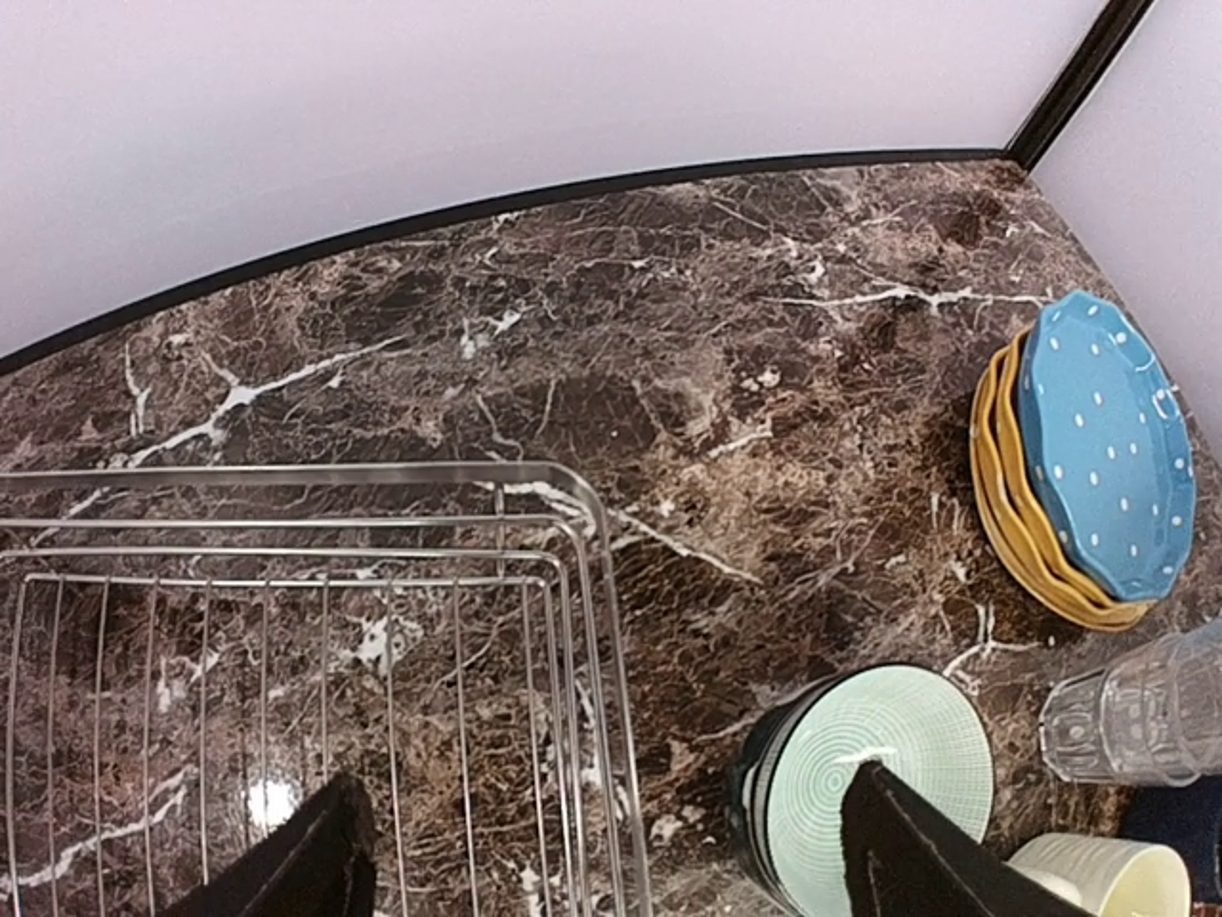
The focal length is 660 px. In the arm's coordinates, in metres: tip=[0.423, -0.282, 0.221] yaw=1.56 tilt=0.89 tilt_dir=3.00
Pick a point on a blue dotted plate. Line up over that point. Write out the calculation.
Blue dotted plate: at (1104, 434)
Spot straight below the gripper: (541, 781)
Gap right in the image ≈ 0.334 m
Gap up in the image ≈ 0.161 m
Image right, in the arm's axes = (cos(yaw), sin(yaw)) = (cos(1.56), sin(1.56)) = (0.011, 1.000)
Image up, in the arm's axes = (-sin(yaw), cos(yaw)) = (-1.000, 0.011)
Move = gap right × image right + gap up × image up = 0.334 × (0.011, 1.000) + 0.161 × (-1.000, 0.011) = (-0.157, 0.336) m
Goal = tip + move = (0.423, -0.282) + (-0.157, 0.336) = (0.266, 0.054) m
Length of the move = √((-0.157)² + 0.336²) = 0.371 m
Lined up already (within 0.02 m)? 0.371 ≥ 0.02, so no
